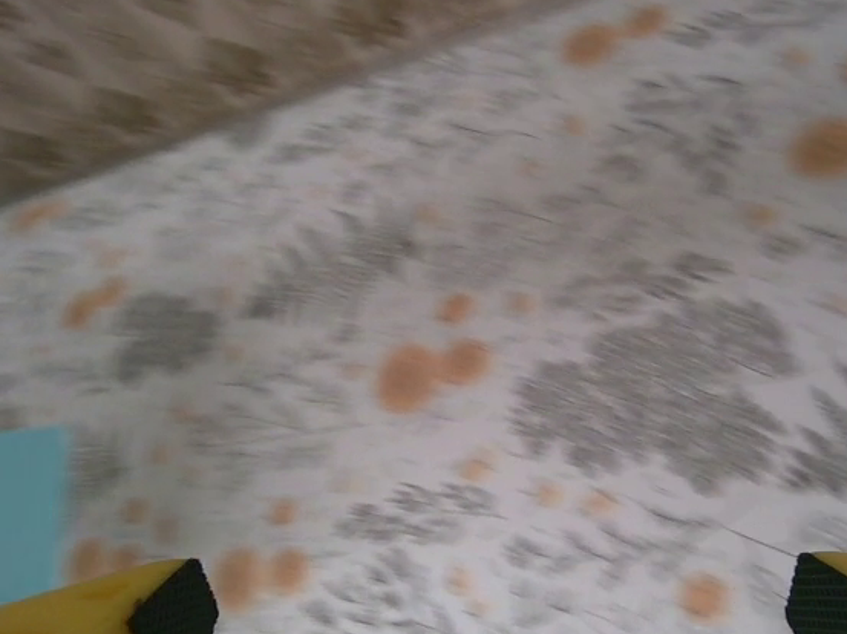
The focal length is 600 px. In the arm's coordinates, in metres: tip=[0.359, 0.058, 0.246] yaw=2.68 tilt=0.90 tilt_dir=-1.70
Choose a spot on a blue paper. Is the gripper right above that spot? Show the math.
Blue paper: at (32, 455)
Spot straight below the gripper: (678, 593)
Gap right in the picture ~ -0.256 m
Gap up in the picture ~ 0.060 m
Picture right, in the arm's axes = (cos(yaw), sin(yaw)) = (cos(2.68), sin(2.68)) = (-0.895, 0.445)
Picture up, in the arm's axes = (-sin(yaw), cos(yaw)) = (-0.445, -0.895)
Move = gap right * picture right + gap up * picture up = -0.256 * (-0.895, 0.445) + 0.060 * (-0.445, -0.895) = (0.202, -0.168) m
Target = tip + move = (0.359, 0.058) + (0.202, -0.168) = (0.561, -0.110) m
Length of the move = sqrt(0.202**2 + (-0.168)**2) = 0.263 m
Lined up (within 0.02 m)? 0.263 >= 0.02, so no
